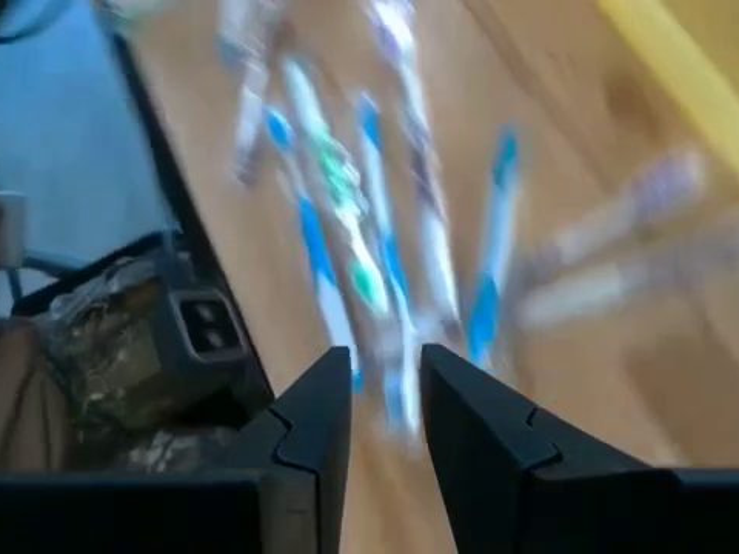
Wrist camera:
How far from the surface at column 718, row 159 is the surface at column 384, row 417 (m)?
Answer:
0.198m.
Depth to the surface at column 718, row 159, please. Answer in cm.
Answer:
22.1cm.
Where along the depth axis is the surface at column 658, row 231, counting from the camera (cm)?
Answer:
22.9cm.
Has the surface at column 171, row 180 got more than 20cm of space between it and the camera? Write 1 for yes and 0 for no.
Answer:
1
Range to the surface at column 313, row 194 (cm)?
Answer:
30.3cm.
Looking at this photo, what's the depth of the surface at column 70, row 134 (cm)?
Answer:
173.7cm.
